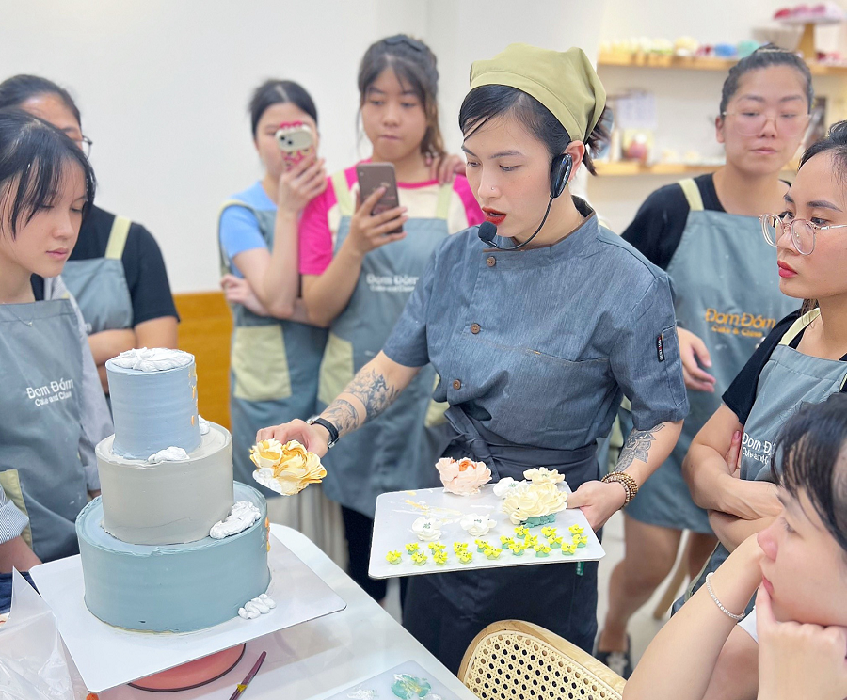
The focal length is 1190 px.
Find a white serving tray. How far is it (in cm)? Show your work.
Location: (171, 648)
Edges: (61, 634), (343, 603)
Size in pixels = √((343 - 61)² + (634 - 603)²) = 284 px
Physical size ≈ 38.7 cm
Distance from the camera = focal length × physical size / size in pixels = 1190 × 38.7 / 284 = 162.2 cm
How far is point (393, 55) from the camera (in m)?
2.461
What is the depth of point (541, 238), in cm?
188.7
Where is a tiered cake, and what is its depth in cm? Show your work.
Location: (169, 507)
Edges: (150, 352), (181, 631)
Size in pixels = √((181 - 150)² + (631 - 352)²) = 281 px
Physical size ≈ 38.3 cm
Distance from the camera = focal length × physical size / size in pixels = 1190 × 38.3 / 281 = 162.2 cm
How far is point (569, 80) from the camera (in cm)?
178.6
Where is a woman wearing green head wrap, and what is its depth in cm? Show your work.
Location: (527, 341)
Edges: (456, 665), (546, 54)
Size in pixels = √((546 - 456)² + (665 - 54)²) = 618 px
Physical size ≈ 97.0 cm
Distance from the camera = focal length × physical size / size in pixels = 1190 × 97.0 / 618 = 186.8 cm
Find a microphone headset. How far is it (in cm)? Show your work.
Location: (554, 191)
Edges: (491, 246), (572, 158)
Size in pixels = √((572 - 491)² + (246 - 158)²) = 120 px
Physical size ≈ 18.0 cm
Distance from the camera = focal length × physical size / size in pixels = 1190 × 18.0 / 120 = 178.5 cm
